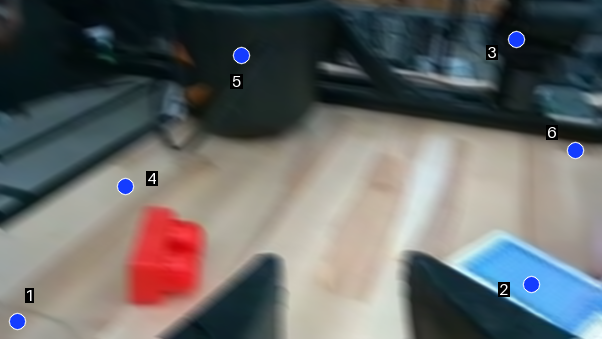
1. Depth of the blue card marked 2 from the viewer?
28.6 centimetres
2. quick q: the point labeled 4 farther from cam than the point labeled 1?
Yep
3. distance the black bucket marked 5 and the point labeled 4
15.4 centimetres
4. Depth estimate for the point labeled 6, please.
50.4 centimetres
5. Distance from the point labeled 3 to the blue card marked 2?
30.3 centimetres
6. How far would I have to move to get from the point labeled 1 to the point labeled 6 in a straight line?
51.7 centimetres
